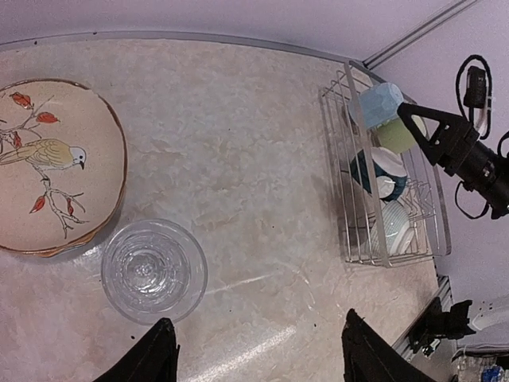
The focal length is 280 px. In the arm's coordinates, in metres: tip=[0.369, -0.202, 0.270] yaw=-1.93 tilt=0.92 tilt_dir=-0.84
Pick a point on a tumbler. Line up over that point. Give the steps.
Tumbler: pixel (153, 270)
Going straight down, the gripper lands at: (146, 295)
Error right in the picture ≈ 0.008 m
Error up in the picture ≈ 0.032 m
Picture right, in the arm's axes = (cos(yaw), sin(yaw)) = (cos(-1.93), sin(-1.93)) = (-0.352, -0.936)
Picture up, in the arm's axes = (-sin(yaw), cos(yaw)) = (0.936, -0.352)
Move = error right × picture right + error up × picture up = 0.008 × (-0.352, -0.936) + 0.032 × (0.936, -0.352) = (0.027, -0.019) m
Target = tip + move = (0.369, -0.202) + (0.027, -0.019) = (0.396, -0.221) m
Length of the move = √(0.027² + (-0.019)²) = 0.033 m
Lined up before moving (within 0.02 m)? 0.033 ≥ 0.02, so no
